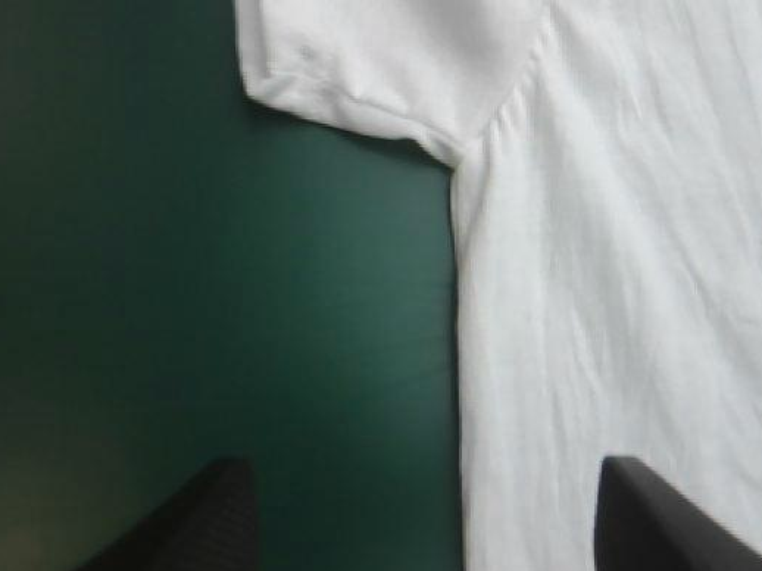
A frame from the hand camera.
| distance, fingertips to the T-shirt at (668, 293) (centimeters) | 10.7 |
